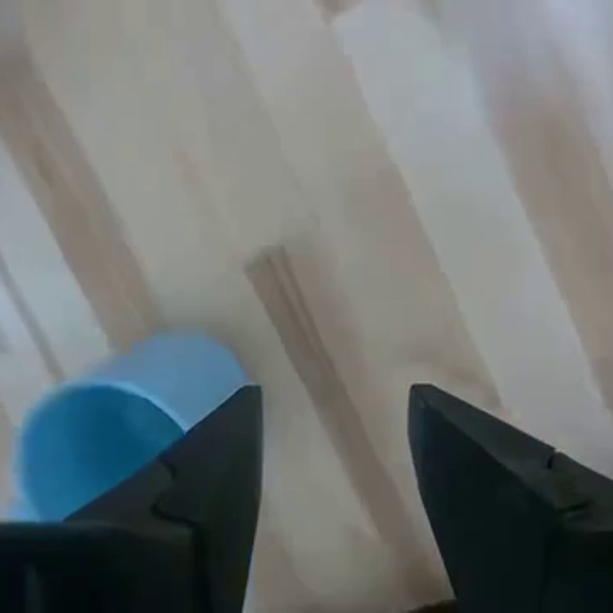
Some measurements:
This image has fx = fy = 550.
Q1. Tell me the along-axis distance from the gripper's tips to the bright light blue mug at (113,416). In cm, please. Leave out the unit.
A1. 14.2

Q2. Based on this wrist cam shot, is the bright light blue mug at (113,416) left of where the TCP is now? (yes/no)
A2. yes

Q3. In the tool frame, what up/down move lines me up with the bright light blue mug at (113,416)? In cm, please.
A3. 9.1 down

